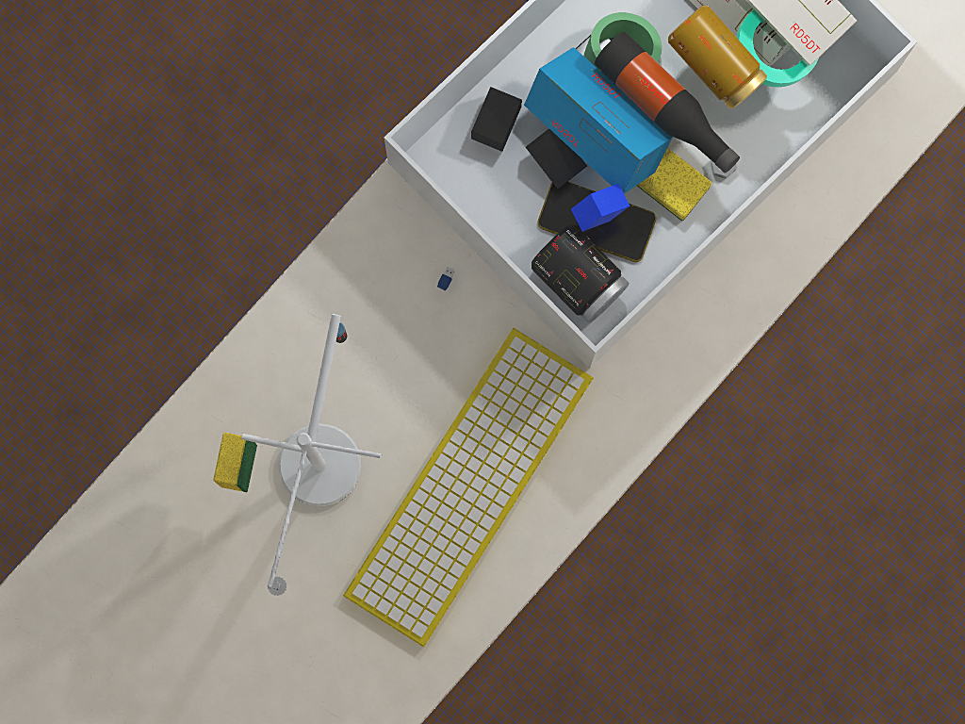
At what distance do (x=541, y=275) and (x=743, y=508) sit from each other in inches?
32.25

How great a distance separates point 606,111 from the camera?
354.4 cm

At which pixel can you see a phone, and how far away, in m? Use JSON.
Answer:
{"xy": [606, 236], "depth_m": 3.647}

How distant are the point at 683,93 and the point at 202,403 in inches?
30.70

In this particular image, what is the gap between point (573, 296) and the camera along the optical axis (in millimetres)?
3573

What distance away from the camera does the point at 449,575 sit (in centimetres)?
358.2

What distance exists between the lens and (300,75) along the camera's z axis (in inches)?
170.76

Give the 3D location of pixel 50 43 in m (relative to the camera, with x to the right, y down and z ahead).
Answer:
(-0.709, -0.522, 4.342)

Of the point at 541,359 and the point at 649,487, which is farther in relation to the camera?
the point at 649,487

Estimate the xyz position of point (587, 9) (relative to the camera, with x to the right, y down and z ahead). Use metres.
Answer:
(0.147, -0.492, 3.696)

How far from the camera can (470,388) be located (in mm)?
3631

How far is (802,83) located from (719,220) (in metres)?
0.23

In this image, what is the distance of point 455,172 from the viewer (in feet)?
12.03

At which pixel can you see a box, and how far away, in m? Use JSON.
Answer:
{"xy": [555, 157], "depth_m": 3.618}

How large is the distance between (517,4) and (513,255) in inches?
32.69

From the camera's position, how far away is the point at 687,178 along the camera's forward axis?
3.64 m

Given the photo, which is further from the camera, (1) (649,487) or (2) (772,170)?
(1) (649,487)

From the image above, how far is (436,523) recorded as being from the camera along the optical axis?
359.1cm
